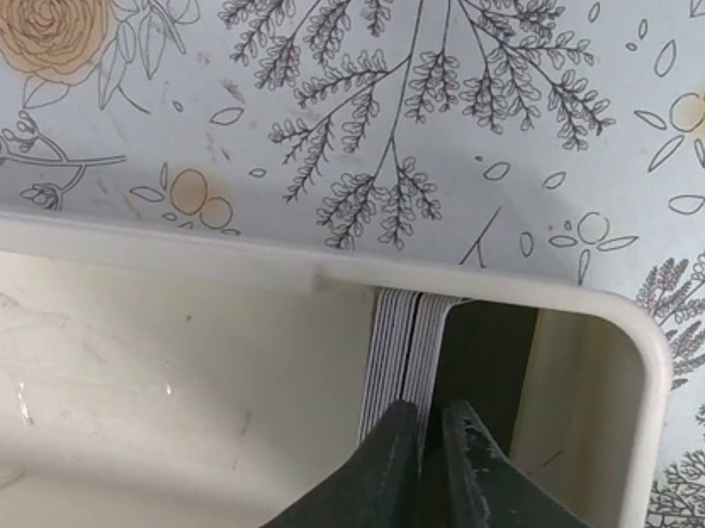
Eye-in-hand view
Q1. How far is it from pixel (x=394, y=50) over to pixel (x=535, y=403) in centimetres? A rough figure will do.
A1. About 10 cm, straight-line.

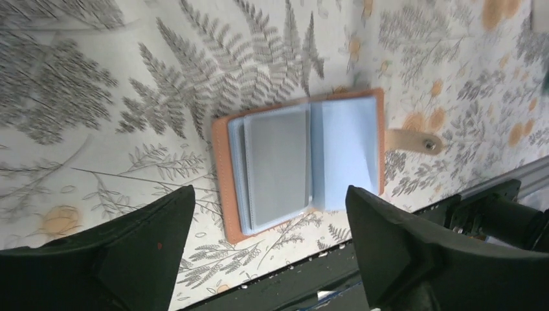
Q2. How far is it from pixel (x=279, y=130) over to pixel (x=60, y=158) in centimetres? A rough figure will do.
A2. About 14 cm, straight-line.

